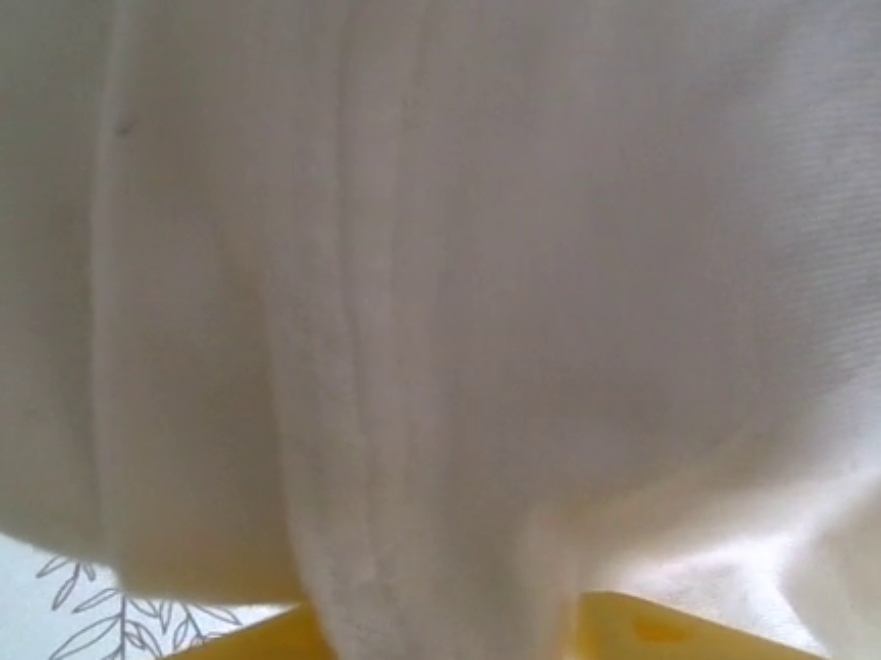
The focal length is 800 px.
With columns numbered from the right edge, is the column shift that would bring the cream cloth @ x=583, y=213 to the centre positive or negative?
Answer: positive
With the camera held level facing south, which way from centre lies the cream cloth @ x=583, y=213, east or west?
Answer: west
